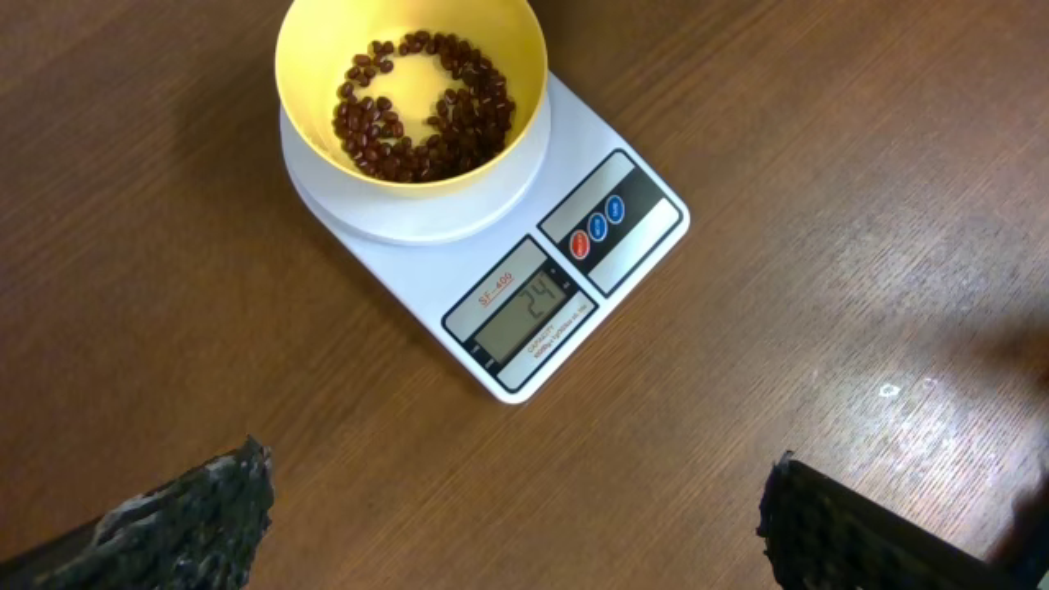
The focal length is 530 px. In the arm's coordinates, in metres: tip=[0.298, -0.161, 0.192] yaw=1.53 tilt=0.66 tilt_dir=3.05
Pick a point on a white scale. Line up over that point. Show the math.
White scale: at (512, 259)
Going straight down, the gripper lands at: (508, 429)
Gap right in the image ≈ 0.000 m
Gap up in the image ≈ 0.090 m
Image right, in the arm's axes = (cos(yaw), sin(yaw)) = (cos(1.53), sin(1.53)) = (0.041, 0.999)
Image up, in the arm's axes = (-sin(yaw), cos(yaw)) = (-0.999, 0.041)
Move = gap right · image right + gap up · image up = 0.000 · (0.041, 0.999) + 0.090 · (-0.999, 0.041) = (-0.090, 0.004) m
Goal = tip + move = (0.298, -0.161) + (-0.090, 0.004) = (0.208, -0.157) m
Length of the move = √((-0.090)² + 0.004²) = 0.090 m
Lined up to begin with (within 0.02 m)? 0.090 ≥ 0.02, so no
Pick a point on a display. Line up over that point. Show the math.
Display: at (536, 300)
Going straight down, the gripper lands at: (508, 429)
Gap right in the image ≈ 0.014 m
Gap up in the image ≈ 0.069 m
Image right, in the arm's axes = (cos(yaw), sin(yaw)) = (cos(1.53), sin(1.53)) = (0.041, 0.999)
Image up, in the arm's axes = (-sin(yaw), cos(yaw)) = (-0.999, 0.041)
Move = gap right · image right + gap up · image up = 0.014 · (0.041, 0.999) + 0.069 · (-0.999, 0.041) = (-0.068, 0.017) m
Goal = tip + move = (0.298, -0.161) + (-0.068, 0.017) = (0.230, -0.144) m
Length of the move = √((-0.068)² + 0.017²) = 0.070 m
Lined up to begin with (within 0.02 m)? 0.070 ≥ 0.02, so no
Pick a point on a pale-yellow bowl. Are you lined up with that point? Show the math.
Pale-yellow bowl: at (333, 27)
Going straight down, the gripper lands at: (508, 429)
Gap right in the image ≈ -0.088 m
Gap up in the image ≈ 0.191 m
Image right, in the arm's axes = (cos(yaw), sin(yaw)) = (cos(1.53), sin(1.53)) = (0.041, 0.999)
Image up, in the arm's axes = (-sin(yaw), cos(yaw)) = (-0.999, 0.041)
Move = gap right · image right + gap up · image up = -0.088 · (0.041, 0.999) + 0.191 · (-0.999, 0.041) = (-0.194, -0.080) m
Goal = tip + move = (0.298, -0.161) + (-0.194, -0.080) = (0.104, -0.241) m
Length of the move = √((-0.194)² + (-0.080)²) = 0.210 m
Lined up (within 0.02 m)? 0.210 ≥ 0.02, so no
